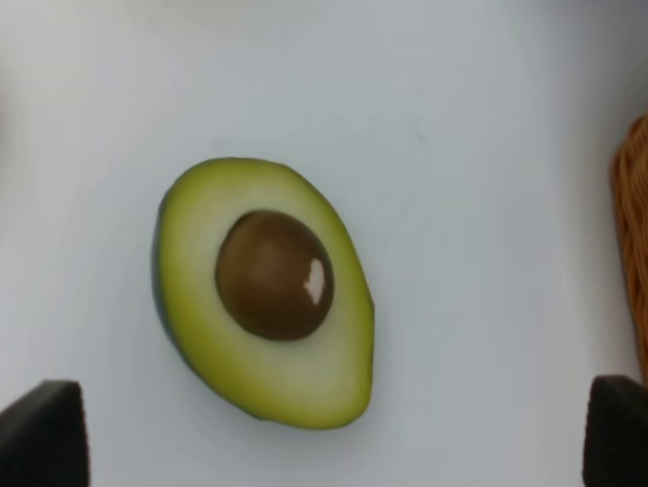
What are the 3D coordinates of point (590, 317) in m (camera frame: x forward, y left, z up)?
(0.276, -0.103, -0.029)

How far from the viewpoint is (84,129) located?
0.220m

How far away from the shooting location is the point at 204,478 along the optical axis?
0.734 ft

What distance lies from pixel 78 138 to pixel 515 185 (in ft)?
0.516

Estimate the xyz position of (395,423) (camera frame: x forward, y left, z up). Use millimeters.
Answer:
(246, -25, -62)

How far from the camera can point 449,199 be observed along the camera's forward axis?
260 millimetres

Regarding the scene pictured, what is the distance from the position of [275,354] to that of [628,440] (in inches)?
4.23

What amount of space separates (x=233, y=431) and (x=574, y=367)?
133 mm

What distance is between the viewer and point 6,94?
21.4 cm

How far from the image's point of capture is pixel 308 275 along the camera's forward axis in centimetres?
19.2

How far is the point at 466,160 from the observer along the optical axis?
0.263m

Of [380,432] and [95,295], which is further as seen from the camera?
[380,432]

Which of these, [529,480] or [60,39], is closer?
[60,39]

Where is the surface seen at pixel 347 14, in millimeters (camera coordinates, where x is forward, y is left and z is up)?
(252, -9, 82)

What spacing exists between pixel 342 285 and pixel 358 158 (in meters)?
0.058

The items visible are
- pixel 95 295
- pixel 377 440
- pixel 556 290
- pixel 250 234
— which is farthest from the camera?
pixel 556 290

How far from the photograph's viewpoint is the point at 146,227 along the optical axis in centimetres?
22.4

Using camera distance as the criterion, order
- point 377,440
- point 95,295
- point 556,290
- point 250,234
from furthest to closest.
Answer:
point 556,290 → point 377,440 → point 95,295 → point 250,234

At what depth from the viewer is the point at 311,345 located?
0.206 metres

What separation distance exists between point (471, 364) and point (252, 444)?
0.085 metres

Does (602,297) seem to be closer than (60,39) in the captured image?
No

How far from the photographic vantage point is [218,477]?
225mm

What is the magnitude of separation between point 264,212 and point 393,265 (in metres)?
0.069
